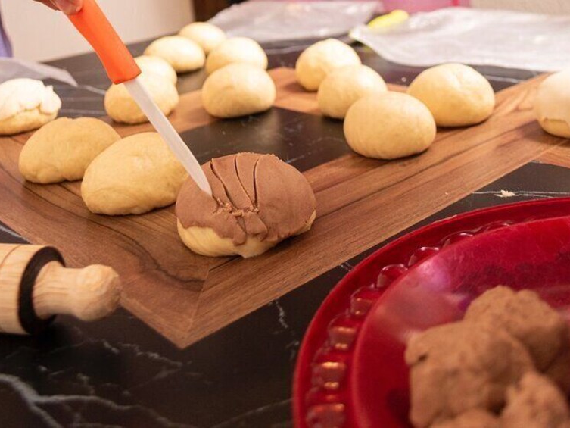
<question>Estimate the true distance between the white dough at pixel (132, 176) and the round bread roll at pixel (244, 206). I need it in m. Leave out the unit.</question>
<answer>0.120</answer>
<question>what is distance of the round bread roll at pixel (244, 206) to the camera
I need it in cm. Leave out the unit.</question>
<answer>66.3</answer>
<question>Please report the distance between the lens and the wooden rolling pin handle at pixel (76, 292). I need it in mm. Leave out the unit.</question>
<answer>550</answer>
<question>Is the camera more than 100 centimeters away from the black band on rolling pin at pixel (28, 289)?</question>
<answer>No</answer>
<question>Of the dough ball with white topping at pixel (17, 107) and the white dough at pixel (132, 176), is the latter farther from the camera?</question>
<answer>No</answer>
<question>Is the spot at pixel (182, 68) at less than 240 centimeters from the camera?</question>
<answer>Yes</answer>
